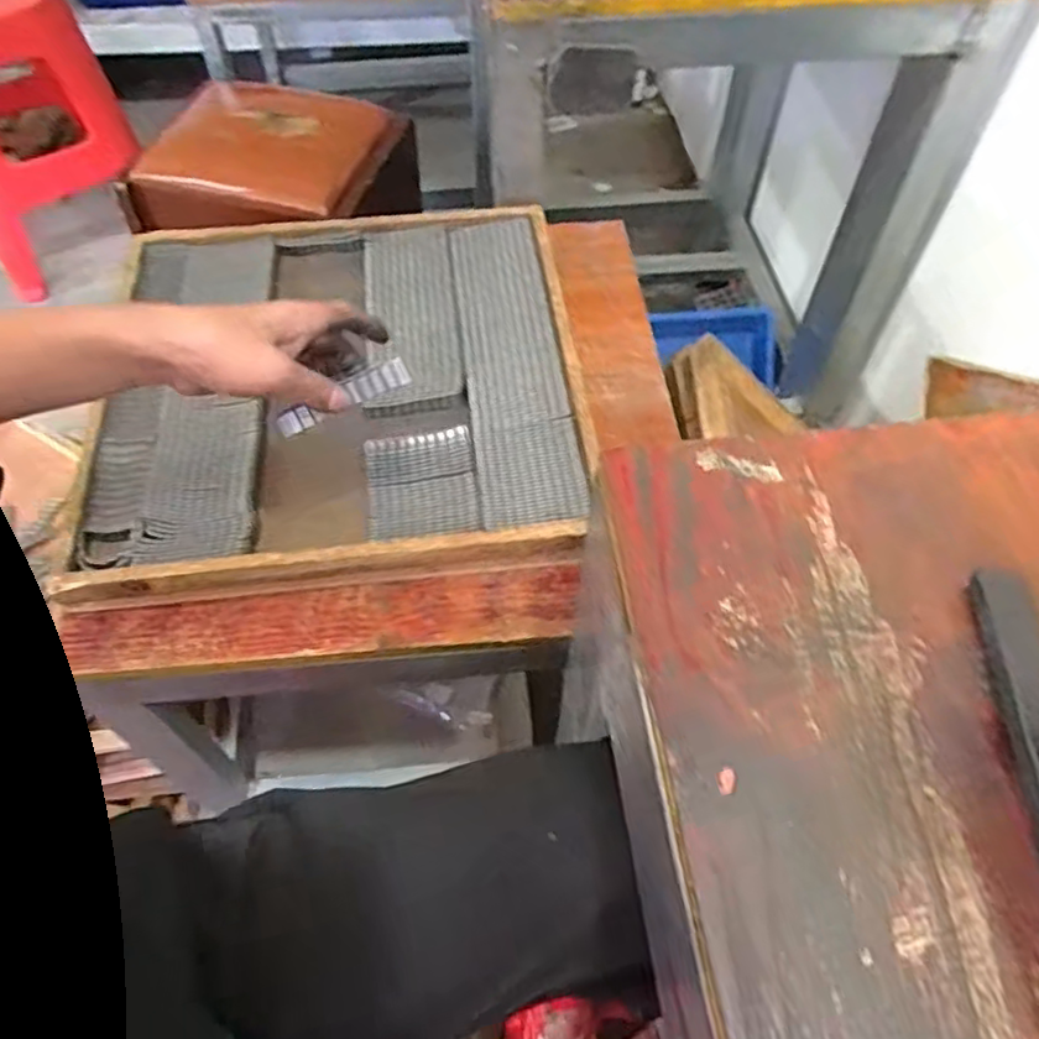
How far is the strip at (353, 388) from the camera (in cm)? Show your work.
Endpoints: (277, 425), (405, 366)
Real size ≈ 8.6 cm
Size in the image = √((405 - 277)² + (425 - 366)²) = 141 px
Focal length ≈ 790 px
Depth = focal length · real size / size in the image = 790 · 8.6 / 141 = 48.2 cm
